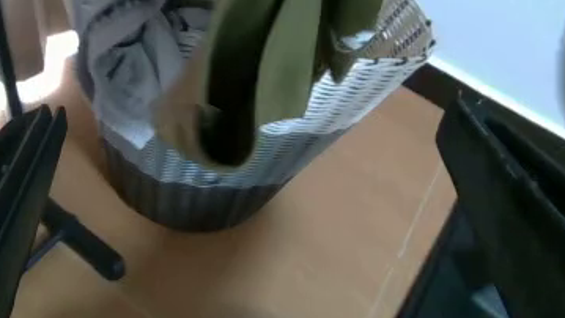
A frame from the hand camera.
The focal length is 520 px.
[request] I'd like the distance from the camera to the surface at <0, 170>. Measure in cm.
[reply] Roughly 14.3 centimeters.
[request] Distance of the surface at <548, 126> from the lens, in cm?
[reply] Estimated at 120.1 centimeters.
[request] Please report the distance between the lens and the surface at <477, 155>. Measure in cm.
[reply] Around 17.6 centimeters.
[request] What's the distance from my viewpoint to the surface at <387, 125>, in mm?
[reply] It's about 1208 millimeters away.
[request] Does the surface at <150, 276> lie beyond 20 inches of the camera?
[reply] yes
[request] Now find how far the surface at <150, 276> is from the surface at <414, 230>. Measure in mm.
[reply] I'd say 527 millimeters.
